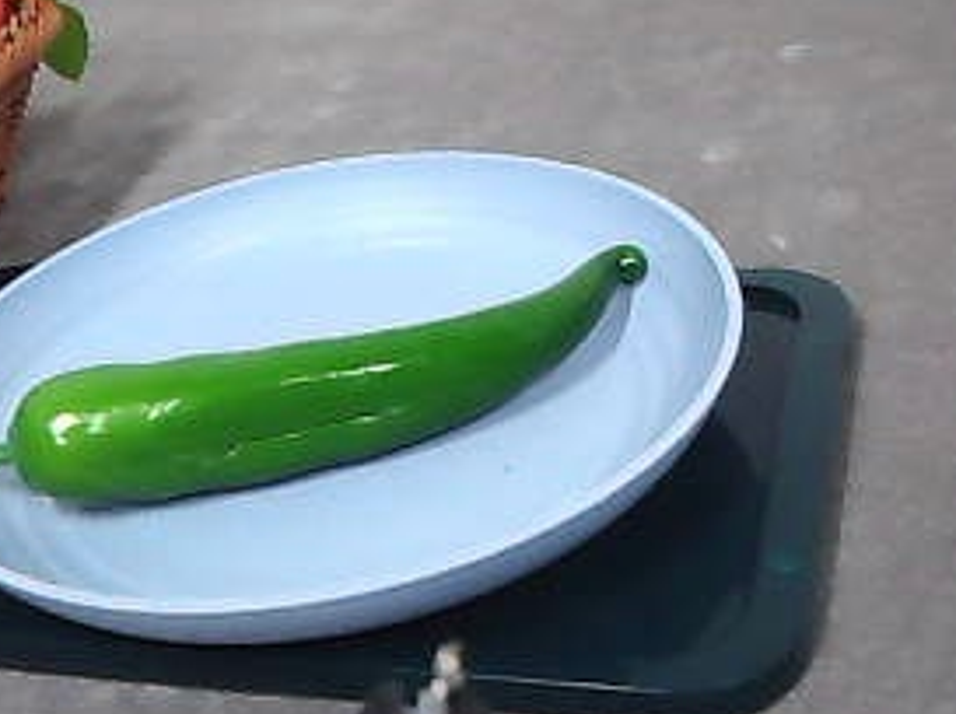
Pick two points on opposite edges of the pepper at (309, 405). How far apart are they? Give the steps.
Real size: about 3.0 cm
Edges: (295, 344), (324, 470)
Size in the image = sqrt((324 - 295)^2 + (470 - 344)^2) = 129 px
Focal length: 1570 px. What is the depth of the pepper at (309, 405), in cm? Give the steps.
Depth = focal length * real size / size in the image = 1570 * 3.0 / 129 = 36.5 cm
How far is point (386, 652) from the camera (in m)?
0.317
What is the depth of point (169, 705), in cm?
32.2
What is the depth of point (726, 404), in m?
0.375
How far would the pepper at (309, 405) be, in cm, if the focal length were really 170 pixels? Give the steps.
Depth = focal length * real size / size in the image = 170 * 3.0 / 129 = 4.0 cm
